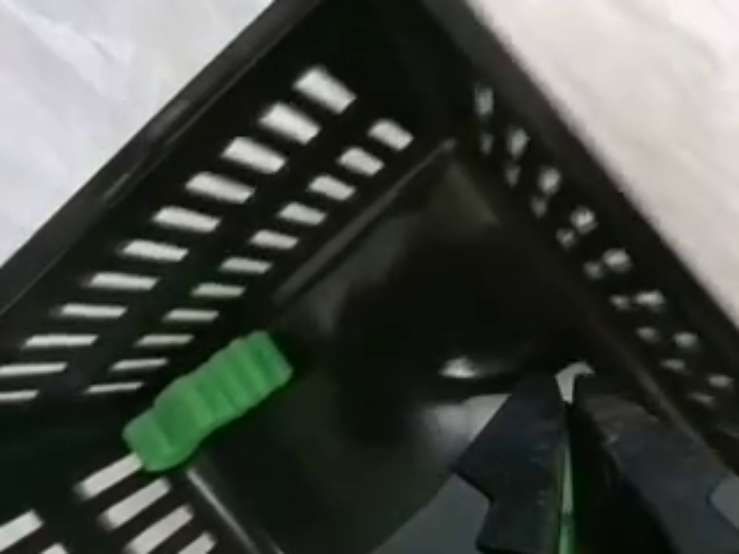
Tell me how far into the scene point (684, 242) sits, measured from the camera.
13 centimeters.

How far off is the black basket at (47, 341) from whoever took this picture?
13 centimeters.

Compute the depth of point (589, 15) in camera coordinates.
13 centimeters.

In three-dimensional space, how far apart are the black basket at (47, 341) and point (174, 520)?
5 centimeters.

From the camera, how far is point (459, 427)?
14 centimeters.

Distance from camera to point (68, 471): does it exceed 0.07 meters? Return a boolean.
True

